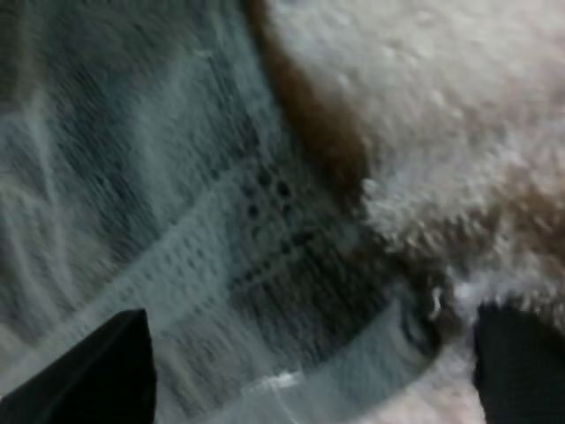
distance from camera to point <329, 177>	12 cm.
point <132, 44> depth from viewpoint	13 cm.
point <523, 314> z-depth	10 cm.
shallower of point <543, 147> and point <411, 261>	Point <543, 147>.
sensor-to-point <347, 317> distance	13 cm.
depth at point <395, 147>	11 cm.
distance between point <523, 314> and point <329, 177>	5 cm.
